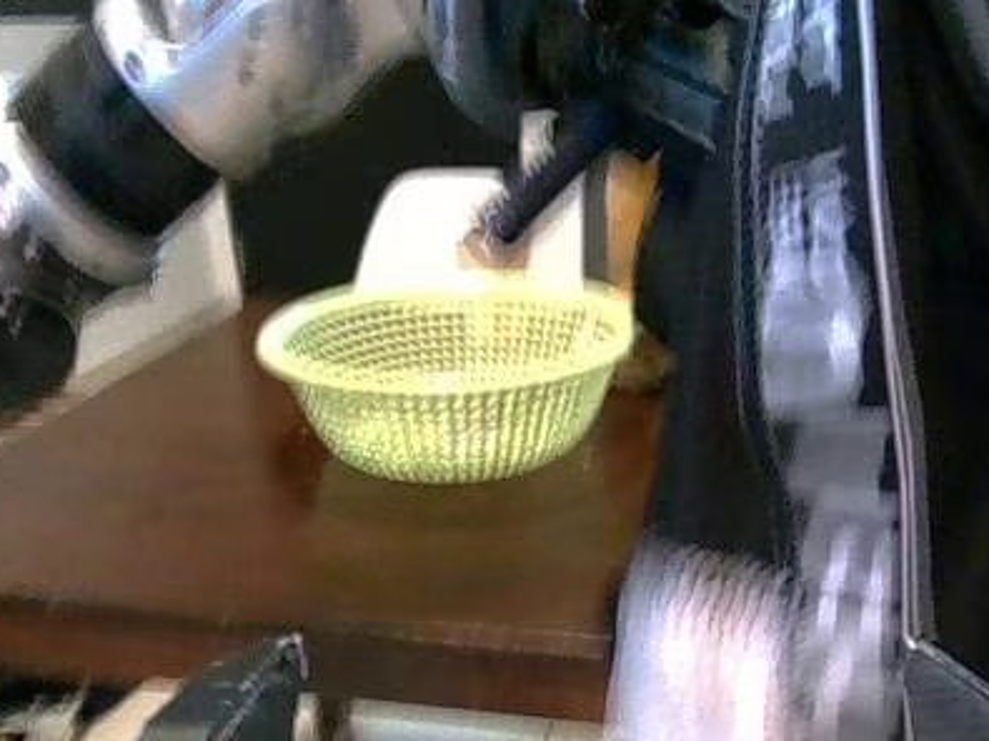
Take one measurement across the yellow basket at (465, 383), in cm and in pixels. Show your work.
Real size ≈ 23.6 cm
Endpoints: (295, 388), (610, 379)
Size in pixels = √((610 − 295)² + (388 − 379)²) = 315 px
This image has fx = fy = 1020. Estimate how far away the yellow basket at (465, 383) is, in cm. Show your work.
Depth = focal length × real size / size in pixels = 1020 × 23.6 / 315 = 76.4 cm
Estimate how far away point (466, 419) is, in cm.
72.3
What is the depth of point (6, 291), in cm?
29.3
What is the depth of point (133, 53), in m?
0.266
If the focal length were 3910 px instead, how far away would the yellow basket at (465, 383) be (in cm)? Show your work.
Depth = focal length × real size / size in pixels = 3910 × 23.6 / 315 = 292.9 cm
